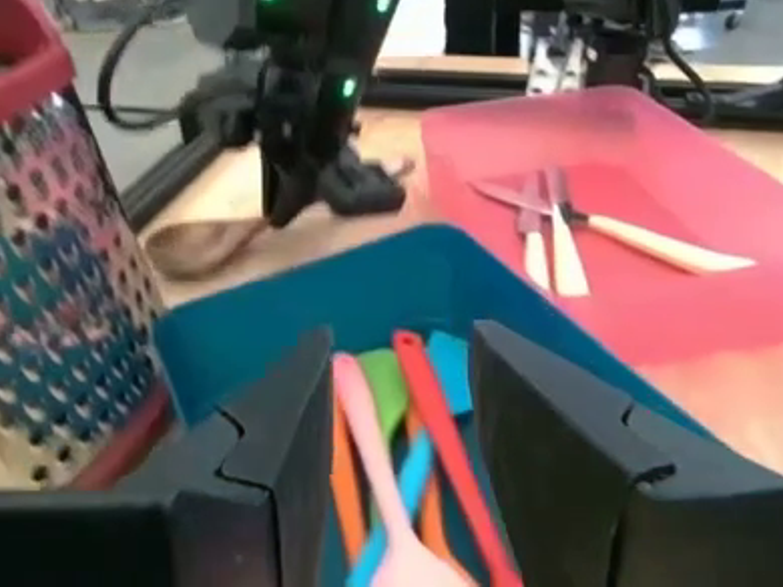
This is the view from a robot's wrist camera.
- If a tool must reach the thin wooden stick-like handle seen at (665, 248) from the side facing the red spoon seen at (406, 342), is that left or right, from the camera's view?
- left
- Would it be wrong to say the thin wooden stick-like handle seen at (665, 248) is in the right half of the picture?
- no
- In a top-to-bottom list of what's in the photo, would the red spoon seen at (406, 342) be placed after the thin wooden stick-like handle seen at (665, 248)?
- yes
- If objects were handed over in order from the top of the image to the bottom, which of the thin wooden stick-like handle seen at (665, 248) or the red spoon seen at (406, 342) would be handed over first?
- the thin wooden stick-like handle
